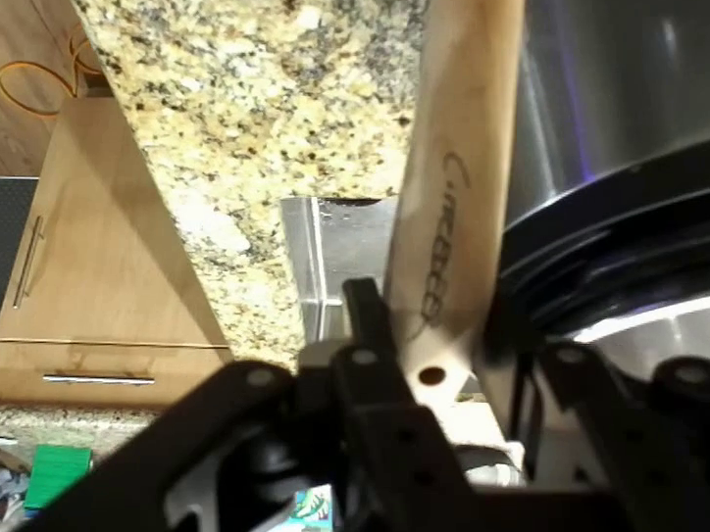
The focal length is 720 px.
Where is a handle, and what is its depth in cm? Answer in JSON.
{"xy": [451, 202], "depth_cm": 14.7}
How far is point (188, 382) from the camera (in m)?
1.291
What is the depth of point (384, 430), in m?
0.099
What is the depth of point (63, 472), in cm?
141.8
